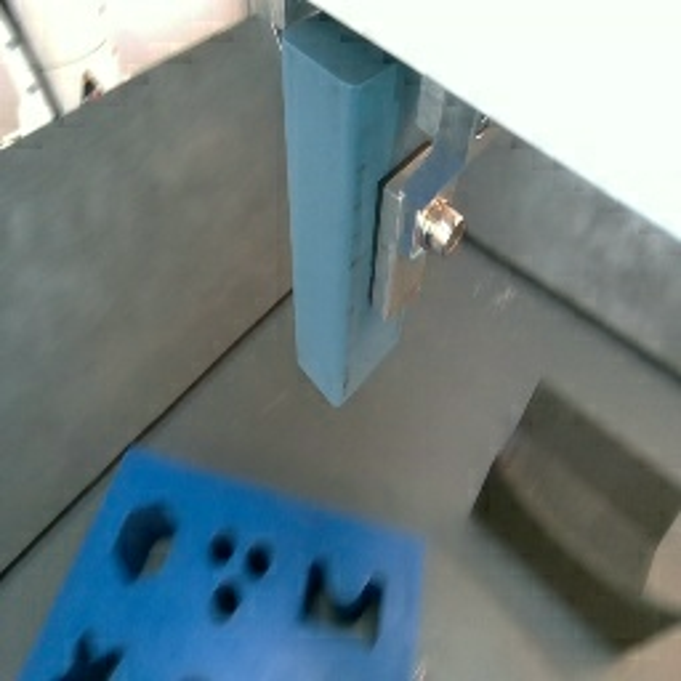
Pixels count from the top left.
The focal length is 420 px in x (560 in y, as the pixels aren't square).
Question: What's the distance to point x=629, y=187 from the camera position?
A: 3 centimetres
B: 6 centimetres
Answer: B: 6 centimetres

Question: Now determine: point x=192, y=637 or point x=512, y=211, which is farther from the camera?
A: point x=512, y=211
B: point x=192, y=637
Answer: A: point x=512, y=211

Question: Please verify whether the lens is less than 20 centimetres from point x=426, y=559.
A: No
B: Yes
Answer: A: No

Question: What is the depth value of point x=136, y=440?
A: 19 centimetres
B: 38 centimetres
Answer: B: 38 centimetres

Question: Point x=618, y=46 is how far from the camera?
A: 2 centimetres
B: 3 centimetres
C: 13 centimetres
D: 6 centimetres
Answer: D: 6 centimetres

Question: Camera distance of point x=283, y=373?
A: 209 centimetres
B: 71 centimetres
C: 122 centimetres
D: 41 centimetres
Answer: D: 41 centimetres

